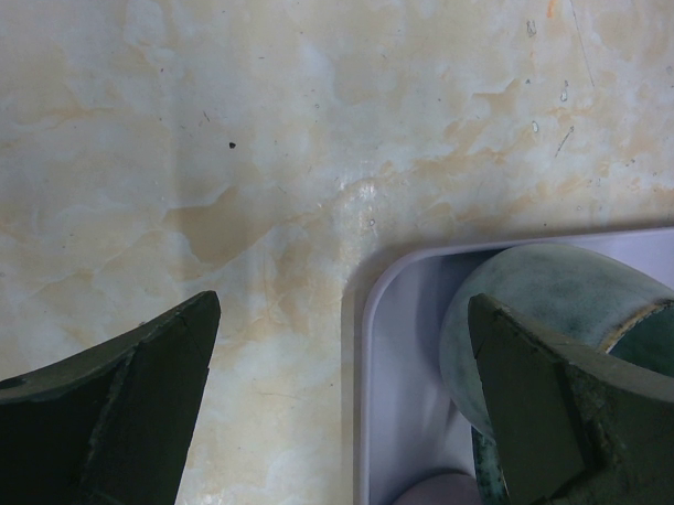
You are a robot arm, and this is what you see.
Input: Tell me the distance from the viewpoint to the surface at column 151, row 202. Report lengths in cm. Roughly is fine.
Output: 17 centimeters.
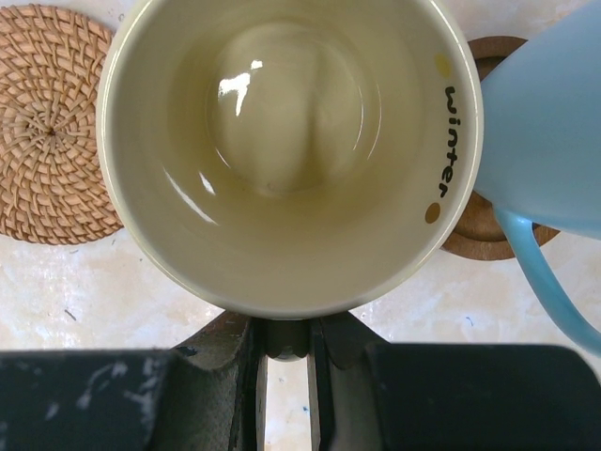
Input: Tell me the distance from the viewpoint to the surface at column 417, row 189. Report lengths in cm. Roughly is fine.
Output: 10 centimeters.
